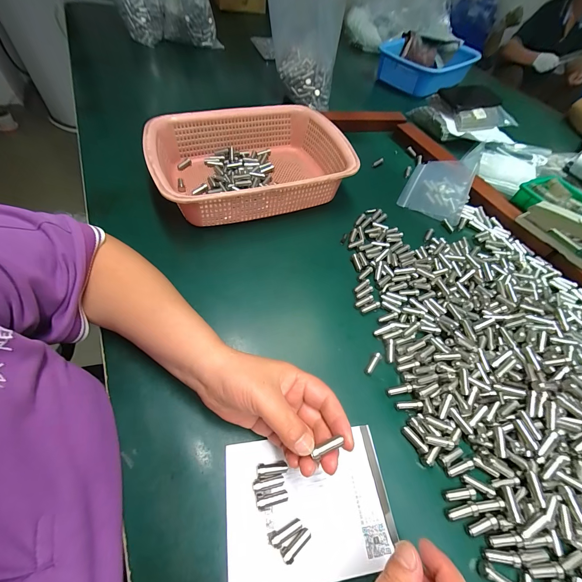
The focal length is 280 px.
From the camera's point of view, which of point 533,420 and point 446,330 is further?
point 446,330

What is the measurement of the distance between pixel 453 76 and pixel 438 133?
0.245 m

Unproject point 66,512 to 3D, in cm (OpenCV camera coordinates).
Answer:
(-15.4, 15.2, 19.5)

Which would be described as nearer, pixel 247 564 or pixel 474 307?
pixel 247 564

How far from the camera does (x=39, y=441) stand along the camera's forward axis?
0.641ft

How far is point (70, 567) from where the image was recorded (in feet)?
0.610

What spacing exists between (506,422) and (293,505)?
0.227 metres

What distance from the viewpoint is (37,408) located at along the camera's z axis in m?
0.202

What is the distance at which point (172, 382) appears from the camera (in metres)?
0.296

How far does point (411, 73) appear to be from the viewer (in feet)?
2.461

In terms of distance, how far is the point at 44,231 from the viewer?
250 millimetres

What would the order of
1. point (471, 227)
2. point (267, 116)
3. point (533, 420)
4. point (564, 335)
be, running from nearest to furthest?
1. point (533, 420)
2. point (564, 335)
3. point (471, 227)
4. point (267, 116)

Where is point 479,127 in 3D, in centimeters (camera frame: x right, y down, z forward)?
(42.3, -36.6, 63.6)

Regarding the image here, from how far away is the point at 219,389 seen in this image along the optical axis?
23.2 cm

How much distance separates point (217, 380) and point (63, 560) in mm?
143

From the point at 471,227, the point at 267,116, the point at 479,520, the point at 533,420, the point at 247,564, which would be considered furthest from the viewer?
the point at 267,116

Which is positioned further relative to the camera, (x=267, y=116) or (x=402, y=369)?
(x=267, y=116)

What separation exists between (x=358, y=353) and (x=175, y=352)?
201mm

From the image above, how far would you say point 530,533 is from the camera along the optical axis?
239 millimetres

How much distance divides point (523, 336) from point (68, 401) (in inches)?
18.30

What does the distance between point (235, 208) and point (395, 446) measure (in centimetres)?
35.5

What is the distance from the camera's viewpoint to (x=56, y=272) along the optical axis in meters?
0.246

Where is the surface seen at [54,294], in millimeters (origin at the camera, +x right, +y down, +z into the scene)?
(-202, 3, 243)
